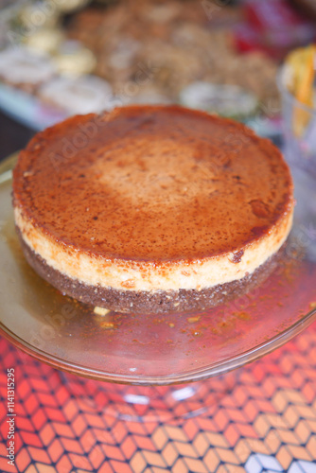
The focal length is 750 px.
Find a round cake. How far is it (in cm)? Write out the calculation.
Position in the image: (151, 207)
Opposite edges: (13, 203), (291, 213)
Apparent span = sqrt((291 - 13)^2 + (213 - 203)^2) = 278 px
Real span ≈ 23.5 cm
Depth = focal length * real span / apparent span = 750 * 23.5 / 278 = 63.4 cm
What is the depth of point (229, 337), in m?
0.601
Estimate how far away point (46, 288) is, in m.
0.643
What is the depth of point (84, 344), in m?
0.594
